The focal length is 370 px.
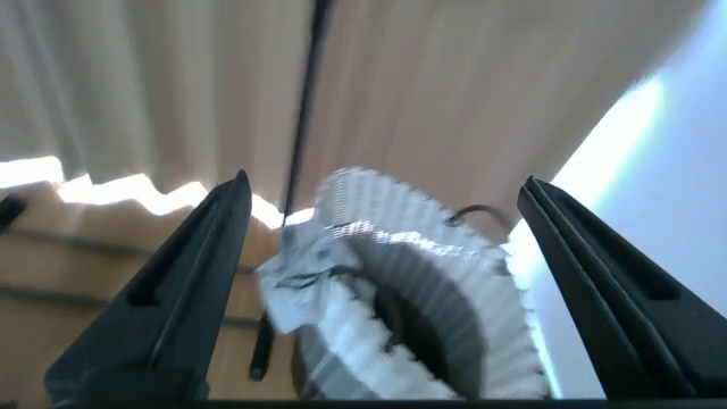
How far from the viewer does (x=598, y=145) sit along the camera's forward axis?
906 mm

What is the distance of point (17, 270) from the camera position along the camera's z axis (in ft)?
2.831

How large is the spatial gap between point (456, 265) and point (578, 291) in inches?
24.99

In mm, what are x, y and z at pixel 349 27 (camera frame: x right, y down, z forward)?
(-23, -400, 813)

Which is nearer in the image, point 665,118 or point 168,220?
point 665,118

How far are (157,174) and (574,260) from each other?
111.6 cm

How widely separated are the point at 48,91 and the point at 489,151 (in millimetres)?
1156

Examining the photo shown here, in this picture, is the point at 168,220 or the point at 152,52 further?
the point at 168,220

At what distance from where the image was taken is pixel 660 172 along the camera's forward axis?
2.499 feet

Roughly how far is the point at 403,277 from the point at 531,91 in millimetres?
601

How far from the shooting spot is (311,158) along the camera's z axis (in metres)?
1.078

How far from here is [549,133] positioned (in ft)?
3.376

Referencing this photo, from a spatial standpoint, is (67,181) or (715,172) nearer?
(715,172)

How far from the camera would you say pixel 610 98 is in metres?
0.911

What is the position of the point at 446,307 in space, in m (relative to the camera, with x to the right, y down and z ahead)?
(0.184, 0.212, 0.777)

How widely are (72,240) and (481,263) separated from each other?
1009 mm

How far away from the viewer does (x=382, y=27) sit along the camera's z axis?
82.3cm

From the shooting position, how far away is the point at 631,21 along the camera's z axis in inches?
32.25

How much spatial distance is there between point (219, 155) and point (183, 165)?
11.6 cm

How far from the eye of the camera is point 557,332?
3.177ft

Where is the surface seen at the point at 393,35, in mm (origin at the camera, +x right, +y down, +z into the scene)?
(77, -394, 838)
